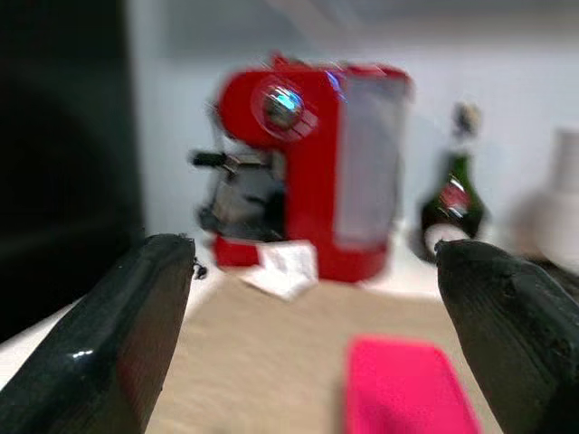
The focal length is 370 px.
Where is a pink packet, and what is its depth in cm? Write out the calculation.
Pixel: (407, 390)
Edge pixels: (346, 384), (460, 384)
Span in the image = 460 − 346 = 114 px
Real span ≈ 6.3 cm
Depth = focal length × real span / span in the image = 370 × 6.3 / 114 = 20.4 cm
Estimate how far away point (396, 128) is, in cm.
47.6
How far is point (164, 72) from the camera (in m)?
0.789
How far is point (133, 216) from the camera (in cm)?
77.6
